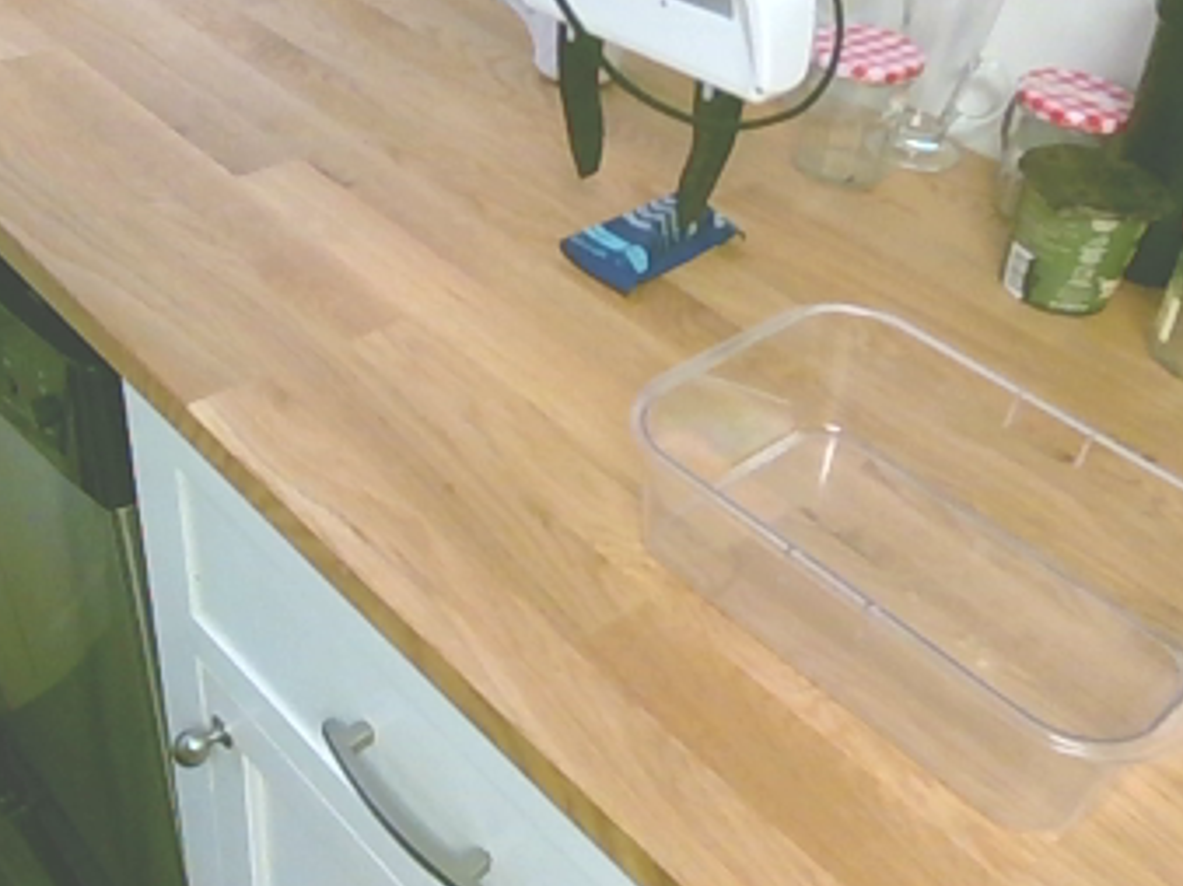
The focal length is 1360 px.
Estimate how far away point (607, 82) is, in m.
0.830
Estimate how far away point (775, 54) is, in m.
0.700
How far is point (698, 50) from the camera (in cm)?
73.2
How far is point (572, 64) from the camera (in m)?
0.820
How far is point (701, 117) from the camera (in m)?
0.759
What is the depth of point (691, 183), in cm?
78.5
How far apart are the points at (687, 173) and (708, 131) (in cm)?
3.3
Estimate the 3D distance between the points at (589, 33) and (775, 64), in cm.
14.2
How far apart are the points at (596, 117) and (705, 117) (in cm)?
10.2
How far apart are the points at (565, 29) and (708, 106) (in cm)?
11.7
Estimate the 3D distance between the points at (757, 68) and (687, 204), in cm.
11.0
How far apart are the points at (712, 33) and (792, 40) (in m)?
0.044
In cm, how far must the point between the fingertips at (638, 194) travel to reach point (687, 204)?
5.3
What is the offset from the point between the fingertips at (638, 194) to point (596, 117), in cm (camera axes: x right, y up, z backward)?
-2.6, 4.7, 0.0
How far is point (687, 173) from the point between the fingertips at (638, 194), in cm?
6.0
